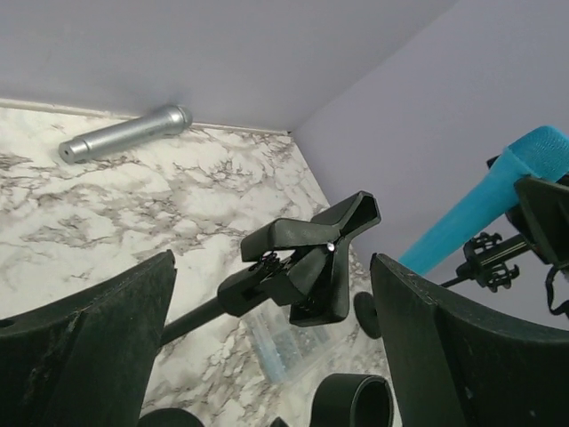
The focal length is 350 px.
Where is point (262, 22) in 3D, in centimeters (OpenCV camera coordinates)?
(-3.6, -28.9, 51.2)

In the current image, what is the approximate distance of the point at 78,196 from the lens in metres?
0.419

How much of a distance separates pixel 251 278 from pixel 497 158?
246mm

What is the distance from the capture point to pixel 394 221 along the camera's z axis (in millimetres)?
900

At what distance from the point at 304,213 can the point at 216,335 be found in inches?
16.02

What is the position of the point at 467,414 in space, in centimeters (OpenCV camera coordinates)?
(3.7, 4.1, 7.1)

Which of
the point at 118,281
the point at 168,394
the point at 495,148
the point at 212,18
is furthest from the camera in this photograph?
the point at 495,148

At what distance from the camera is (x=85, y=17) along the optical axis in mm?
369

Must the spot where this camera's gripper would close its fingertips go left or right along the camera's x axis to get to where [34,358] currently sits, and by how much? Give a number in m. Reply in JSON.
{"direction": "left", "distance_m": 0.043}

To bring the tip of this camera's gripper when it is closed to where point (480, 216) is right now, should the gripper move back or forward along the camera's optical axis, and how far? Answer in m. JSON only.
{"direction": "forward", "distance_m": 0.162}

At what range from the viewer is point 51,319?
0.257ft

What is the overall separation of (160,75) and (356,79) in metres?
0.540

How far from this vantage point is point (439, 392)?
81 mm

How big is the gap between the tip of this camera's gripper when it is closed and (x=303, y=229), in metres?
0.021

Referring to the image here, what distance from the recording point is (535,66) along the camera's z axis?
0.702m

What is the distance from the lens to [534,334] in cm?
6.2

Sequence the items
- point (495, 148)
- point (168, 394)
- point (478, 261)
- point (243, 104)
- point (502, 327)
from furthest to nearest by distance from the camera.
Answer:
point (495, 148) → point (243, 104) → point (478, 261) → point (168, 394) → point (502, 327)

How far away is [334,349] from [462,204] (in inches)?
16.74

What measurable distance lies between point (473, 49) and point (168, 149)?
68.0 centimetres

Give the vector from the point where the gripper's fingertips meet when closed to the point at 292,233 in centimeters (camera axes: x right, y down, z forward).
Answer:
(0.9, -1.2, 0.3)

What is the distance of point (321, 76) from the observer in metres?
0.769

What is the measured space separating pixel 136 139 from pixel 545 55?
0.790 metres

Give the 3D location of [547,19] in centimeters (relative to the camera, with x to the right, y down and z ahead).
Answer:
(51.4, -39.2, 68.2)

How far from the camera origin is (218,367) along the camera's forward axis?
1.476 feet

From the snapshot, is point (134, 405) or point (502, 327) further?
point (134, 405)

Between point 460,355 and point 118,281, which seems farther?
point 118,281

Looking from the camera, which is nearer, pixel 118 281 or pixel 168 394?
pixel 118 281
